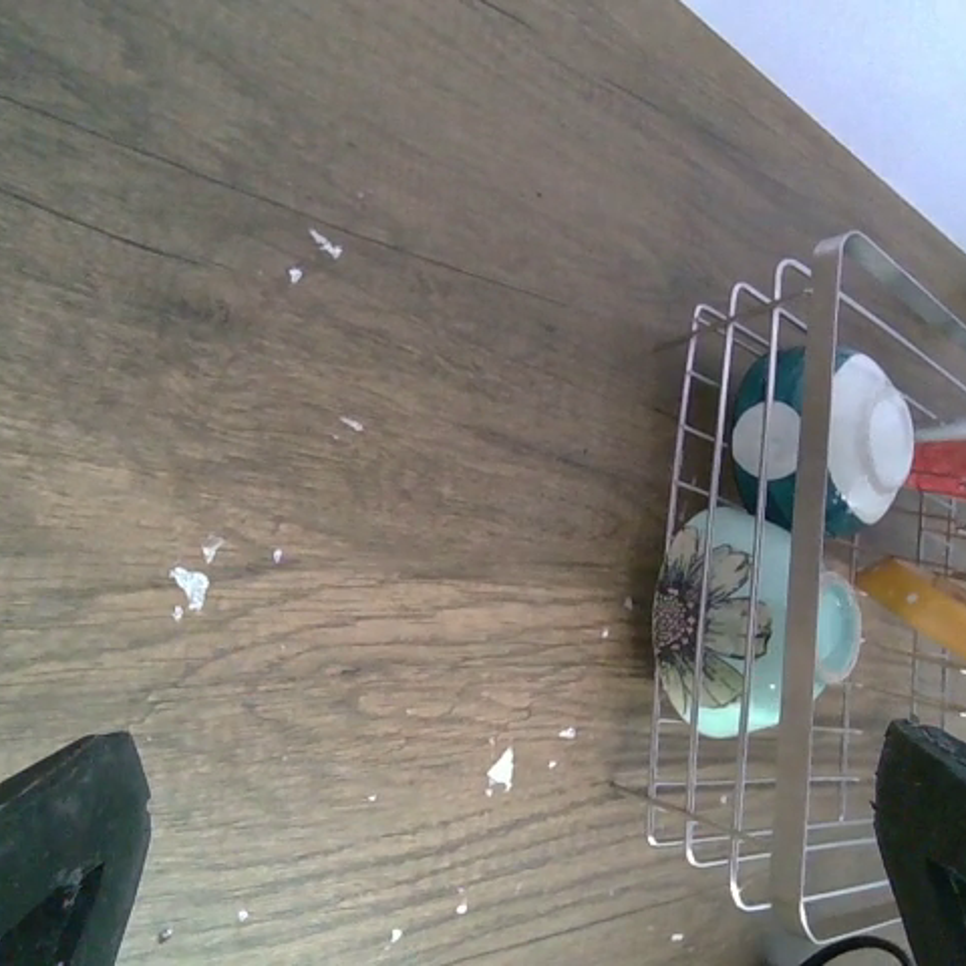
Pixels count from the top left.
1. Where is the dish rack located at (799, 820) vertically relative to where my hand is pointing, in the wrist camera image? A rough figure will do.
down by 175 mm
